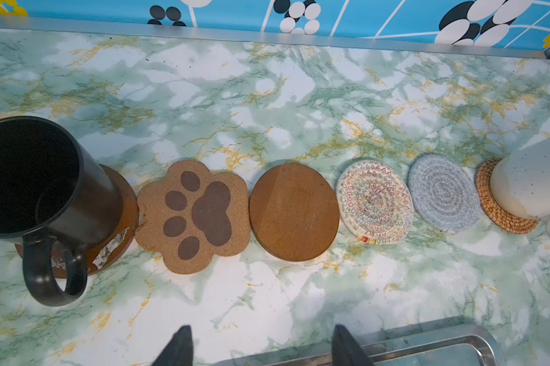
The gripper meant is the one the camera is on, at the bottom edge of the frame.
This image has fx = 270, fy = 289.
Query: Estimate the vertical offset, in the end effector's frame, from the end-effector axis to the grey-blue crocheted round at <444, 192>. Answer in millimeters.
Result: down by 82 millimeters
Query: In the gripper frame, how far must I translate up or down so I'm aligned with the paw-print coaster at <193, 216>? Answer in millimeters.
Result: down by 71 millimeters
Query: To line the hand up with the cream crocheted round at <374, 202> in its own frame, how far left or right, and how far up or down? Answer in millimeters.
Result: right by 149 millimeters, down by 81 millimeters
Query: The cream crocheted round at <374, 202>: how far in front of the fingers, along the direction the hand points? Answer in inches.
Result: 9.2 inches
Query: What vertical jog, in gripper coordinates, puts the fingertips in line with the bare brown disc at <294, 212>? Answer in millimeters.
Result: down by 77 millimeters
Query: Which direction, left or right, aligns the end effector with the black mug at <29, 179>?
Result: left
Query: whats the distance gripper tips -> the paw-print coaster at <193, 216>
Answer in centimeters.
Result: 21.4 centimeters
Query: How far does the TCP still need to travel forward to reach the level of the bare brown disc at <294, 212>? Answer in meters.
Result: 0.206 meters
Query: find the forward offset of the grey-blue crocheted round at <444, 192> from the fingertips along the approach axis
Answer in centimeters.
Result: 26.0 centimeters
